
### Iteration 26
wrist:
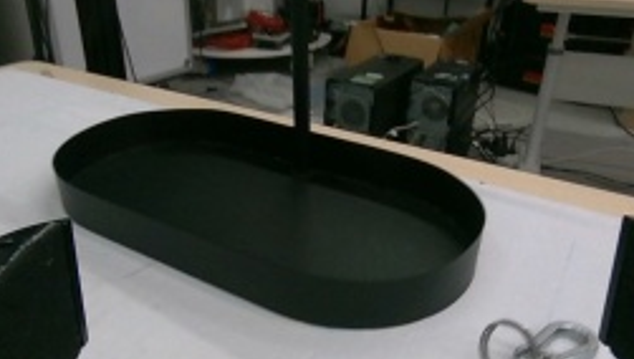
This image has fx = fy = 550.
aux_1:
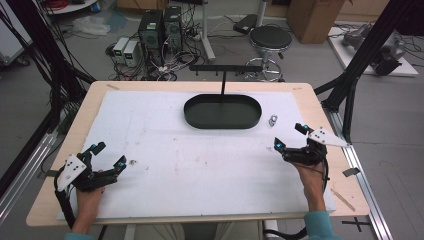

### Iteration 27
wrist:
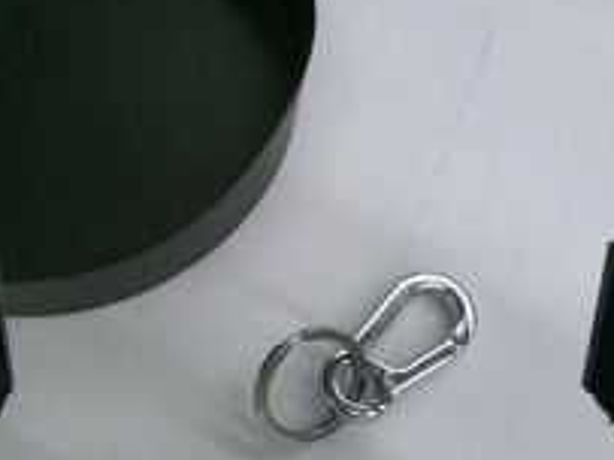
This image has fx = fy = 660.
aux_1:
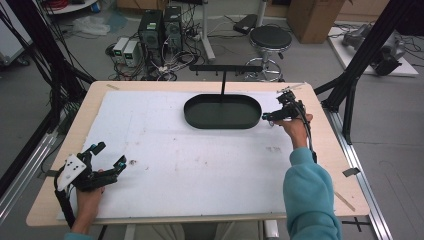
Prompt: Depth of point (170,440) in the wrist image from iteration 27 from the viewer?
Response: 157 mm

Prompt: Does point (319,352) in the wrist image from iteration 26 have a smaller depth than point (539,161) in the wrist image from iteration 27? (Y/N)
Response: N

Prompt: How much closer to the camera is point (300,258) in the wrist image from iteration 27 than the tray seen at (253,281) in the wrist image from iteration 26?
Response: 91 mm

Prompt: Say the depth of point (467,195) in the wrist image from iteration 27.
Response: 196 mm

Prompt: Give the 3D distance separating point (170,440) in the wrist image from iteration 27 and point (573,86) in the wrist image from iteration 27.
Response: 162 mm

